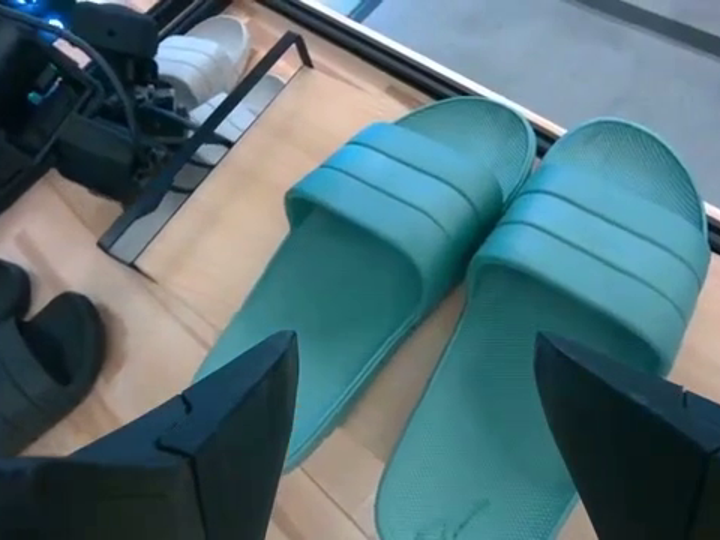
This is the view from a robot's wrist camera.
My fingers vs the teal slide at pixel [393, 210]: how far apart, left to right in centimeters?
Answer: Left 0.6 cm
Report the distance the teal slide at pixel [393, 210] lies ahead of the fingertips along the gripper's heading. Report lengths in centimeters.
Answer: 14.1 cm
